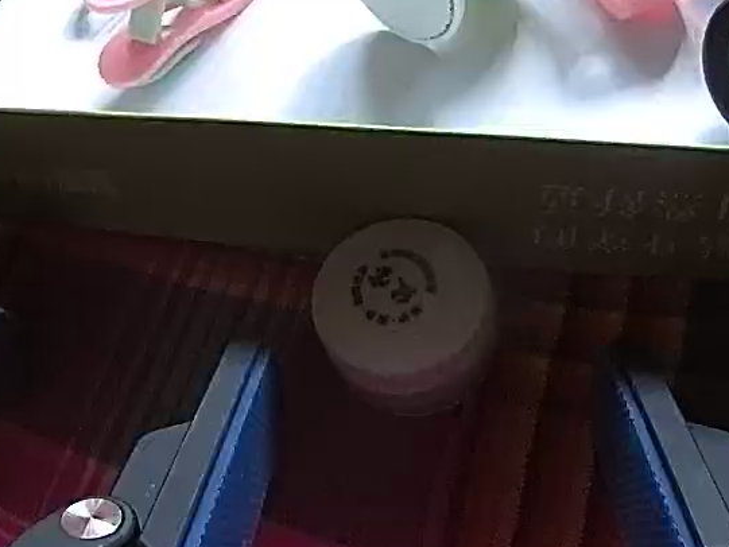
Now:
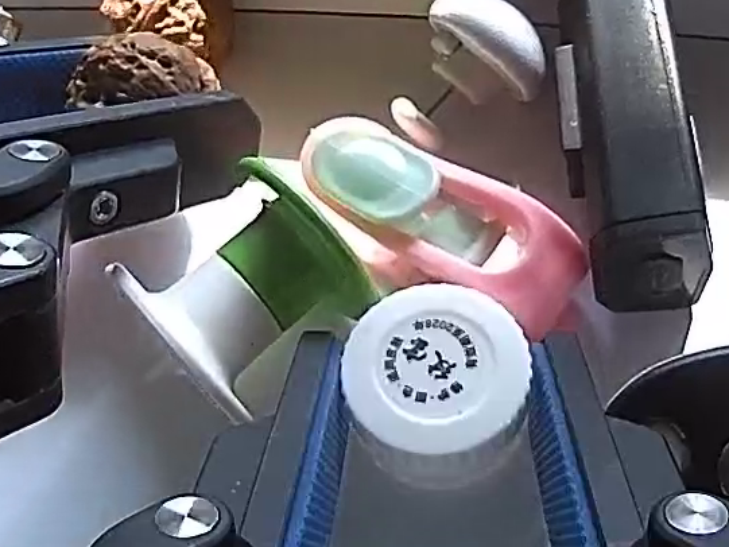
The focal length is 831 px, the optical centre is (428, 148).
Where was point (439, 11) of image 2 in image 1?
out of view
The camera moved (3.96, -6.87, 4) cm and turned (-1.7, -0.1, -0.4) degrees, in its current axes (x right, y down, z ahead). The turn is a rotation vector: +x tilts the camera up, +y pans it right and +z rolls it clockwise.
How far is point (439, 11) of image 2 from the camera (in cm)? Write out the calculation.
In image 1: out of view, so can't triangulate
Depth ≈ 15.2 cm
